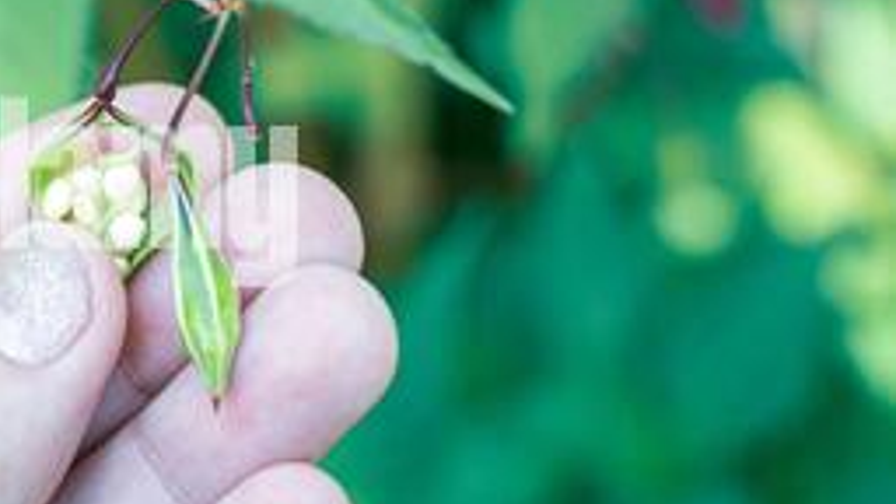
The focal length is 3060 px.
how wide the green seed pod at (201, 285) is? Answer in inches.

0.3

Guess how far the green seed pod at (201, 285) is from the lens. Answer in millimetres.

354

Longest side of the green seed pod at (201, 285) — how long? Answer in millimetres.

28

